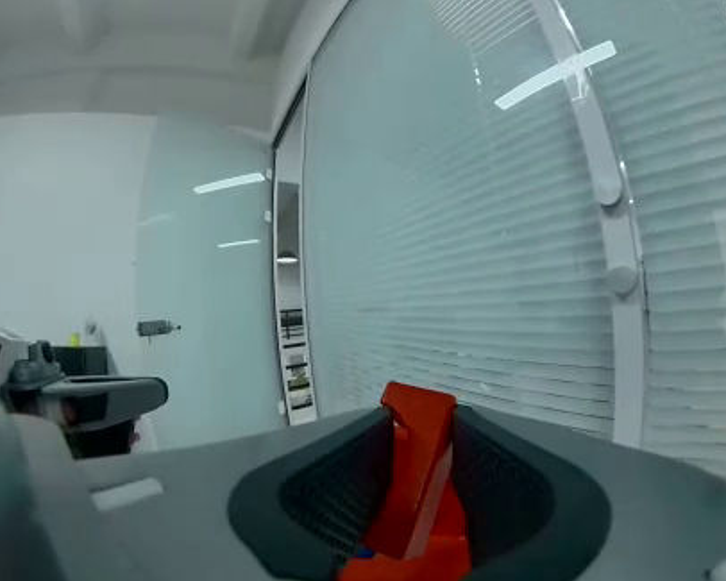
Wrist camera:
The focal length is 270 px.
Pixel (x=467, y=108) has a depth from the camera of 15.4 inches.
Measured point to point, pixel (x=287, y=394) and pixel (x=599, y=288) are 82.5 inches apart.
Between pixel (x=301, y=165) and pixel (x=287, y=394), the one more in the foreground is pixel (x=301, y=165).
Comparing pixel (x=474, y=363) and pixel (x=599, y=288), the more distant object is pixel (x=474, y=363).
